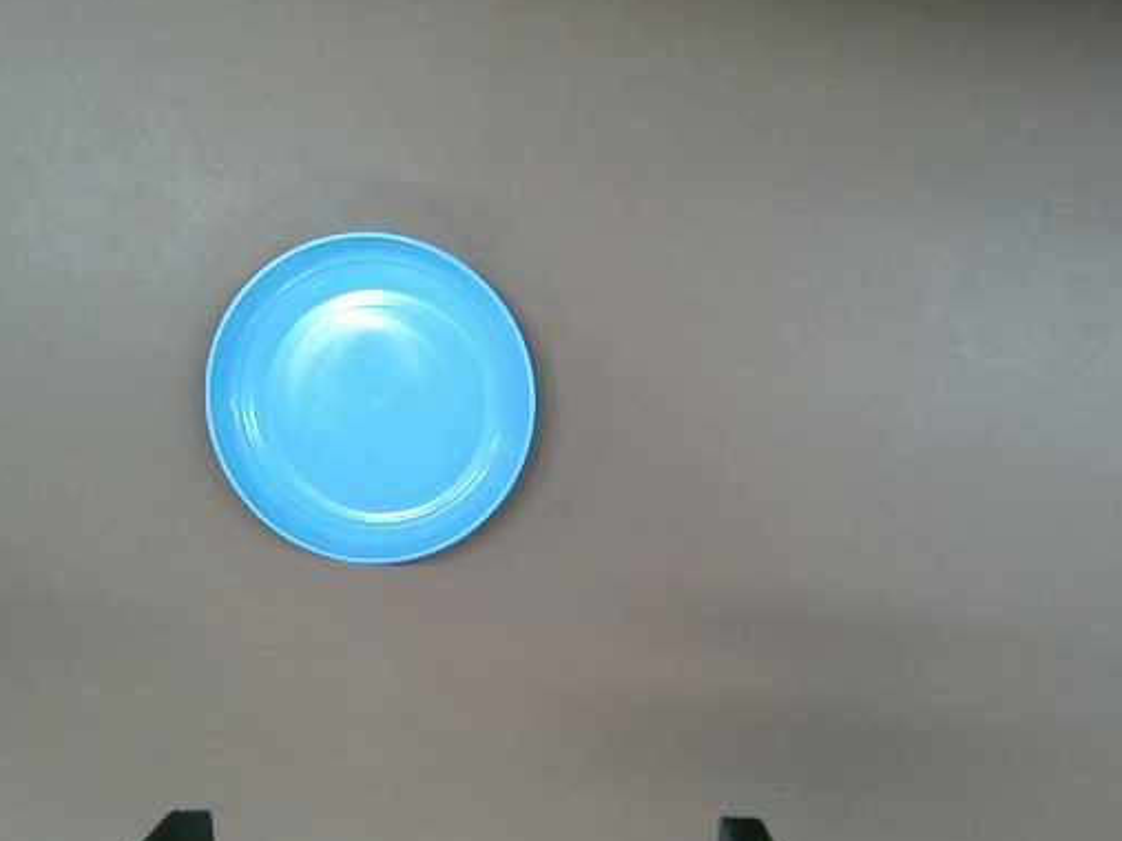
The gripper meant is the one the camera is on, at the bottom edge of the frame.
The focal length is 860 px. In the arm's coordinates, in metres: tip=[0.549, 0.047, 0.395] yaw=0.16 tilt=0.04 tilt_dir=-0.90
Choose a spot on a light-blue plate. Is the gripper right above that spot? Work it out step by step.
Light-blue plate: pixel (370, 379)
Going straight down, the gripper lands at: (496, 523)
Gap right in the picture: about -0.076 m
Gap up in the picture: about 0.091 m
Picture right, in the arm's axes = (cos(yaw), sin(yaw)) = (cos(0.16), sin(0.16)) = (0.987, 0.159)
Picture up, in the arm's axes = (-sin(yaw), cos(yaw)) = (-0.159, 0.987)
Move = gap right * picture right + gap up * picture up = -0.076 * (0.987, 0.159) + 0.091 * (-0.159, 0.987) = (-0.089, 0.078) m
New position = tip + move = (0.549, 0.047) + (-0.089, 0.078) = (0.460, 0.125) m
Distance to move = sqrt((-0.089)^2 + 0.078^2) = 0.118 m
Lined up (within 0.02 m)? 0.118 >= 0.02, so no
